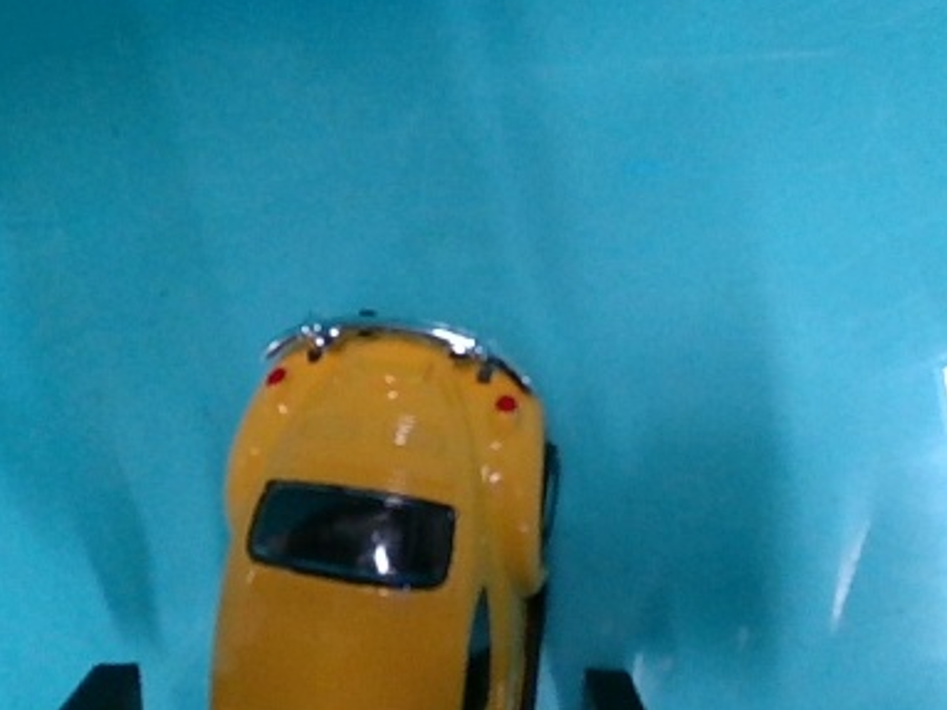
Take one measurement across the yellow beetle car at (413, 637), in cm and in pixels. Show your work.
Actual size ≈ 4.6 cm
Edge pixels: (219, 622), (537, 648)
Size in the image = √((537 − 219)² + (648 − 622)²) = 319 px
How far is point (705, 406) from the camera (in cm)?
13.8
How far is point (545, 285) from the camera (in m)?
0.14
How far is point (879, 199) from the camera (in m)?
0.13
